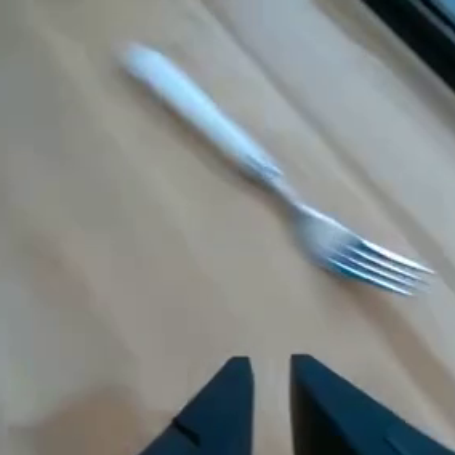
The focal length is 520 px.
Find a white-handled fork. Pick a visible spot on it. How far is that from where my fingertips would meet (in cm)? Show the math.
Where the fingertips would meet: pixel (273, 377), depth ≈ 10.9 cm
White-handled fork: pixel (263, 169), depth ≈ 23.5 cm
Ahead = object depth − fingertip depth = 23.5 − 10.9 = 12.6 cm
Right of the fingertips ≈ 0.8 cm
Down from the fingertips ≈ -7.2 cm
Distance = √(ahead² + right² + down²) = √(12.6² + 0.8² + (-7.2)²) = 14.5 cm
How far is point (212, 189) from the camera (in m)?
0.231
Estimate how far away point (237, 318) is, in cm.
20.4
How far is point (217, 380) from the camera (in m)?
0.091
